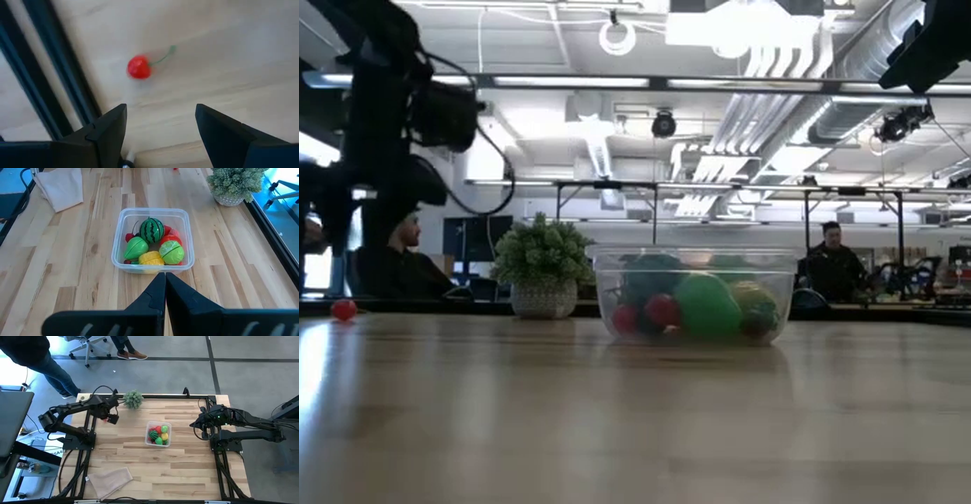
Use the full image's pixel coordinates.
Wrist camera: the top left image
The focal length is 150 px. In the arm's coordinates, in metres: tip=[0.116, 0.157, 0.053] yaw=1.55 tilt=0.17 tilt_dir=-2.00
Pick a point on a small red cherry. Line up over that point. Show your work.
Small red cherry: pixel (139, 68)
Where the gripper would land: (169, 85)
Gap right in the image: about -0.032 m
Gap up in the image: about 0.021 m
Image right, in the arm's axes = (cos(yaw), sin(yaw)) = (cos(1.55), sin(1.55)) = (0.021, 1.000)
Image up, in the arm's axes = (-sin(yaw), cos(yaw)) = (-1.000, 0.021)
Move = gap right * image right + gap up * image up = -0.032 * (0.021, 1.000) + 0.021 * (-1.000, 0.021) = (-0.022, -0.032) m
Target = tip + move = (0.116, 0.157) + (-0.022, -0.032) = (0.094, 0.125) m
Length of the move = sqrt((-0.022)^2 + (-0.032)^2) = 0.039 m
Lined up before moving (within 0.02 m)? 0.039 >= 0.02, so no
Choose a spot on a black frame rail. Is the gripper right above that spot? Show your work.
Black frame rail: pixel (69, 74)
Where the gripper would land: (169, 85)
Gap right in the image: about -0.117 m
Gap up in the image: about 0.013 m
Image right, in the arm's axes = (cos(yaw), sin(yaw)) = (cos(1.55), sin(1.55)) = (0.021, 1.000)
Image up, in the arm's axes = (-sin(yaw), cos(yaw)) = (-1.000, 0.021)
Move = gap right * image right + gap up * image up = -0.117 * (0.021, 1.000) + 0.013 * (-1.000, 0.021) = (-0.015, -0.117) m
Target = tip + move = (0.116, 0.157) + (-0.015, -0.117) = (0.101, 0.040) m
Length of the move = sqrt((-0.015)^2 + (-0.117)^2) = 0.118 m
Lined up (within 0.02 m)? 0.118 >= 0.02, so no
